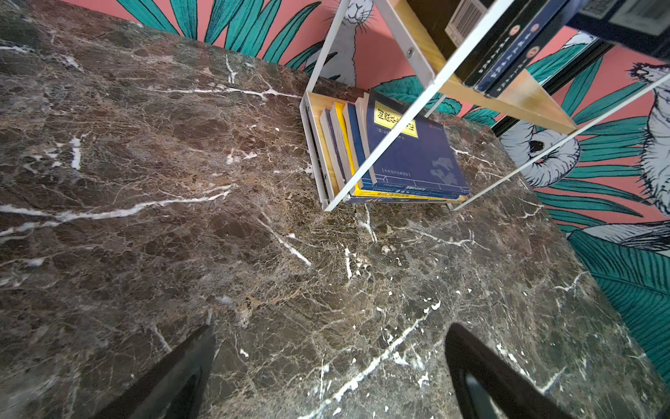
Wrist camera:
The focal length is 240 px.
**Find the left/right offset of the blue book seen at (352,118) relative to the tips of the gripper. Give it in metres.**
0.039 metres right.

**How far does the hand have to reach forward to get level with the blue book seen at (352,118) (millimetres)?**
288 millimetres.

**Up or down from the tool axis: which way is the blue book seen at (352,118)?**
Up.

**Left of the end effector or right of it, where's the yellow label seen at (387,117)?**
Right.

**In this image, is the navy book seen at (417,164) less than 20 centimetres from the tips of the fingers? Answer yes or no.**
No.

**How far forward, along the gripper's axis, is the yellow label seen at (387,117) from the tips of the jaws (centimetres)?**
29.7 centimetres.

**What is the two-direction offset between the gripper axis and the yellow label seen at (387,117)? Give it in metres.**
0.092 metres right; 0.038 metres up.

